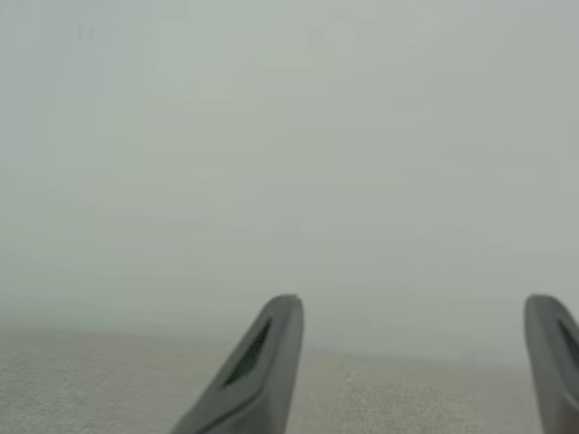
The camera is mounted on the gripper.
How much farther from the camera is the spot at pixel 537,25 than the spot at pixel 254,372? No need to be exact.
~404 millimetres
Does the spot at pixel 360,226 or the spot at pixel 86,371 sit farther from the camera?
The spot at pixel 360,226
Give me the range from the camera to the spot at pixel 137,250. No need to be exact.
~696 millimetres
